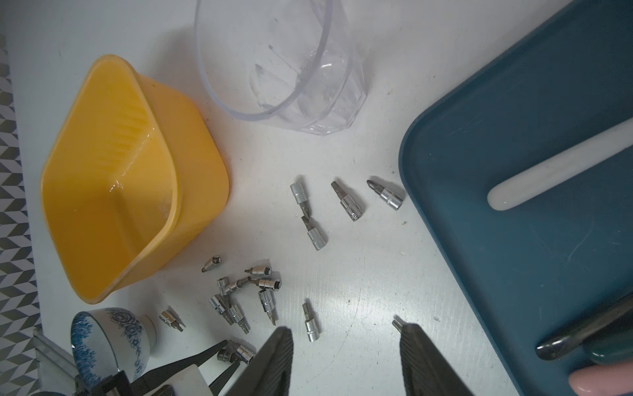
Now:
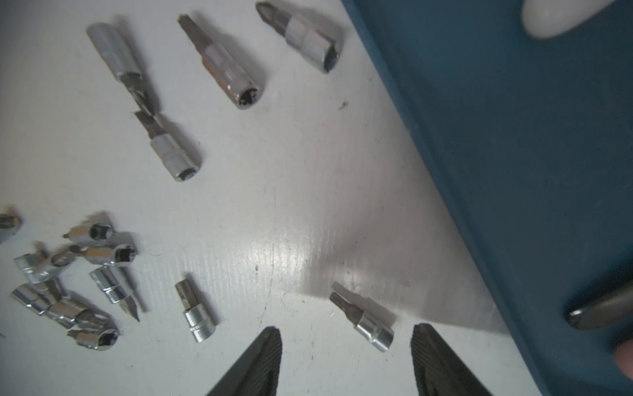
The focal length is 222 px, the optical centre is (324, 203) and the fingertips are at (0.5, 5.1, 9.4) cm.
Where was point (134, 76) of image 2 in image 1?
[304, 202]
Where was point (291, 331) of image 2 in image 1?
[366, 343]
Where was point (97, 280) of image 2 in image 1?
[262, 297]
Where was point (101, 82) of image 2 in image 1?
[284, 200]
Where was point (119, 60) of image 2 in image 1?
[301, 196]
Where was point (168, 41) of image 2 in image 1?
[322, 188]
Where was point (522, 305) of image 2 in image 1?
[507, 340]
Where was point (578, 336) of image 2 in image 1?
[546, 365]
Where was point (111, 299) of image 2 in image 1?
[266, 309]
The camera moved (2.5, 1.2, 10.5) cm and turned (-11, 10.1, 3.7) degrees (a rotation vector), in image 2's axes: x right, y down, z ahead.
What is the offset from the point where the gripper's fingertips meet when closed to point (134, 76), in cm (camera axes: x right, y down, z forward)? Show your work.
In image 1: (304, 202)
Lens distortion: small
With the camera's turn undone = (304, 202) rotated by (11, -10.1, -3.7) degrees = (261, 161)
Shift in x = 261 - 134 = 127 px
Pixels from centre = 261 - 324 = -63 px
Depth = (focal length * move right - pixels from centre * move ahead) / shift = (222 * 2.5 - (-63) * 10.5) / 127 = (555 - (-661.5)) / 127 = 1216.5 / 127 = 9.6 cm
Right of the camera: about -8.3 cm
Down from the camera: about -5.2 cm
From the fingertips = (right, down, depth) - fingertips = (-8.3, -5.2, 9.6) - (0.5, 5.1, 9.4) = (-8.8, -10.3, 0.2) cm
Is that point where the fingertips would close? no
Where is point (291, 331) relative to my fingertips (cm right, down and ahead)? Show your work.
In image 1: (366, 343)
Lens distortion: small, but non-square pixels can throw off triangulation
Depth by eye: about 11.9 cm
Right of the camera: about -1.8 cm
Down from the camera: about 6.4 cm
From the fingertips = (right, down, depth) - fingertips = (-1.8, 6.4, 11.9) - (0.5, 5.1, 9.4) = (-2.3, 1.3, 2.5) cm
Is that point where the fingertips would close? no
